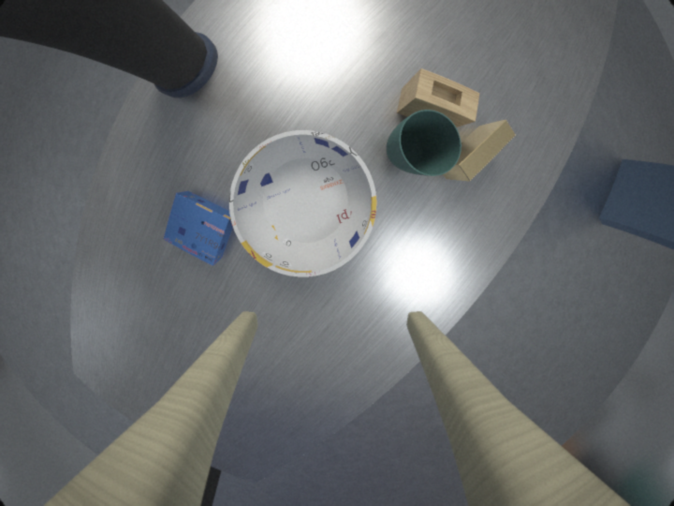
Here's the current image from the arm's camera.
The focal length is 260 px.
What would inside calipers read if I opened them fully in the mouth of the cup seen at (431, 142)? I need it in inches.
2 inches.
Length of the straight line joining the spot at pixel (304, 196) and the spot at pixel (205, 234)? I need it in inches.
5 inches.
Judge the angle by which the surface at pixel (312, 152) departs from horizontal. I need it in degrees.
54 deg.
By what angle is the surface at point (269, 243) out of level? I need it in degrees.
60 deg.
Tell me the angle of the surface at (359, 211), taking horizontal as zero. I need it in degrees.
62 deg.
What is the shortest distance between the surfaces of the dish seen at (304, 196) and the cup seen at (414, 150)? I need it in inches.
1 inch.
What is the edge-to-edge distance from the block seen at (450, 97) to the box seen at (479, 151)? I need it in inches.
1 inch.
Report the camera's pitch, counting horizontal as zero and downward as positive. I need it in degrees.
73 deg.
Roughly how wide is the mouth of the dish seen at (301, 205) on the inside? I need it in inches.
5 inches.
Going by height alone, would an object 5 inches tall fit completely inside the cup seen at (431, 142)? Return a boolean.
False
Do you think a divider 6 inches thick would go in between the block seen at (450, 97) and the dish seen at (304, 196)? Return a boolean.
False
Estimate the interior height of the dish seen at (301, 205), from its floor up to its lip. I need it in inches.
2 inches.
